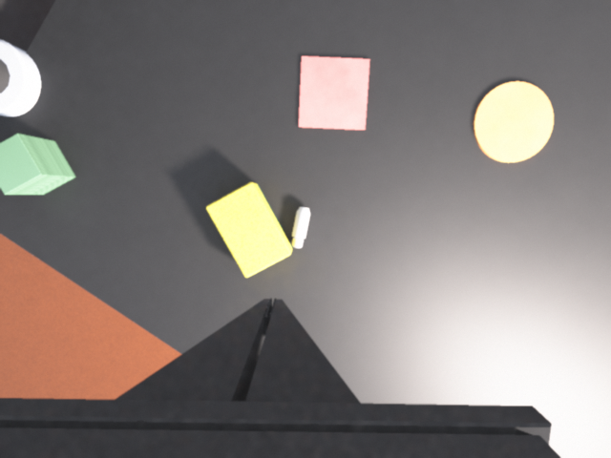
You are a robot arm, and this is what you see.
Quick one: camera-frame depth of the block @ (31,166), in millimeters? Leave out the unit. 351
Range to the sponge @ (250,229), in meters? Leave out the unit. 0.373
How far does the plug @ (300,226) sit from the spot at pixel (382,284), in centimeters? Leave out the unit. 14.2
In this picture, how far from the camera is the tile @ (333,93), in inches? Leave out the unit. 15.2
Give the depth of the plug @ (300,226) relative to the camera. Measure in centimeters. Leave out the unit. 39.0
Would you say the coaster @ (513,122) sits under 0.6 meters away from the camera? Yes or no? Yes
